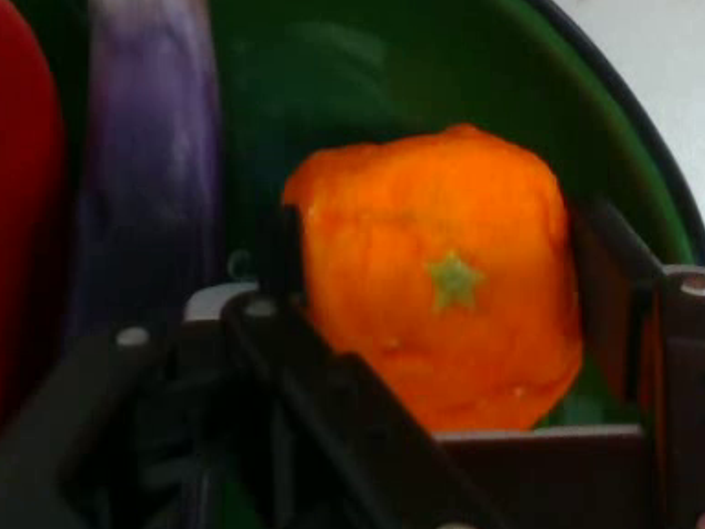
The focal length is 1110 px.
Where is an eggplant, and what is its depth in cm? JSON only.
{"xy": [149, 151], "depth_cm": 20.0}
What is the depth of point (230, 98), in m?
0.238
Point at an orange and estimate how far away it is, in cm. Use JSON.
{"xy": [439, 298], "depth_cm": 17.8}
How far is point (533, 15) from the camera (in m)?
0.216
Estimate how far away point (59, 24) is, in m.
0.228
